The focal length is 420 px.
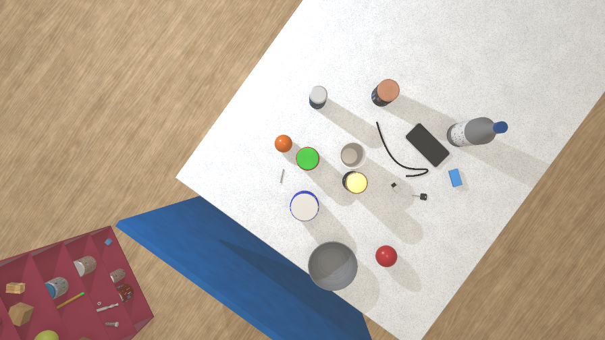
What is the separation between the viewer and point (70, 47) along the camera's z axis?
6.940 feet

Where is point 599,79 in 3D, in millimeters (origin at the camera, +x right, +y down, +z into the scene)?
(949, -290, 1347)

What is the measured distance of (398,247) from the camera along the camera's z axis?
136.2 cm

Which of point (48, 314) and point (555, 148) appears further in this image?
point (48, 314)

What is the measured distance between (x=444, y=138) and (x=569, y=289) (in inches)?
53.48

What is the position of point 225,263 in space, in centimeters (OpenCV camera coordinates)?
(-26.0, 31.4, 141.5)

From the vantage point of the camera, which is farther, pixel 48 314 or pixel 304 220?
pixel 48 314

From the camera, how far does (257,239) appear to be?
2.010 meters

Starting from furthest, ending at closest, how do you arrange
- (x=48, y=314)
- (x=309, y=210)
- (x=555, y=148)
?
(x=48, y=314) → (x=555, y=148) → (x=309, y=210)

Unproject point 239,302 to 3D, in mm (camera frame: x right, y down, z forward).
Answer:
(-180, 377, 1198)

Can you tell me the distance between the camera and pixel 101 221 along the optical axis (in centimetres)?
212.9

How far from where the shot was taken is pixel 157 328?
84.06 inches

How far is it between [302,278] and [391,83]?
1028 millimetres

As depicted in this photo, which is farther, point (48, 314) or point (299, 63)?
point (48, 314)

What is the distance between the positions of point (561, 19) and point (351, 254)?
100.7 centimetres

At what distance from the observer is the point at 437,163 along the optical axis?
1.348m

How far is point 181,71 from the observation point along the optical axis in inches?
83.16

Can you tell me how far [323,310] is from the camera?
1669 millimetres

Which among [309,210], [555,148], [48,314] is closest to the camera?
[309,210]

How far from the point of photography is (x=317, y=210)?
1.264 meters

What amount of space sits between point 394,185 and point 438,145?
191 millimetres

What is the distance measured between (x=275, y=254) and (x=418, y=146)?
0.935 m

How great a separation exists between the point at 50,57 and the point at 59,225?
0.848 metres
